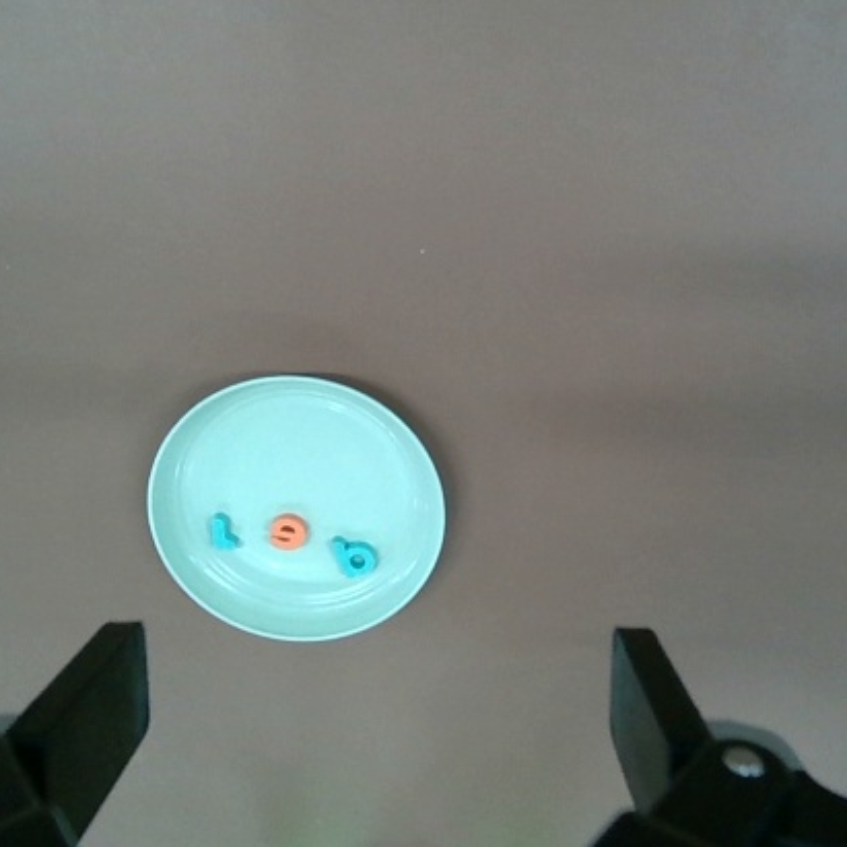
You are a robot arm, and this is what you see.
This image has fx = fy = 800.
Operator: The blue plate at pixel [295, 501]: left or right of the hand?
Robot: left
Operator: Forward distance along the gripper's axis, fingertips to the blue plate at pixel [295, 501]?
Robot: about 38.1 centimeters
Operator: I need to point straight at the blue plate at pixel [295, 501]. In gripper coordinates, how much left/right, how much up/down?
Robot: 8.5 centimeters left, then 8.6 centimeters down
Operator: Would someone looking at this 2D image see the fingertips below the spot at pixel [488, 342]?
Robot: yes
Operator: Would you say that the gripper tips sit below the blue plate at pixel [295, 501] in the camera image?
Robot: yes
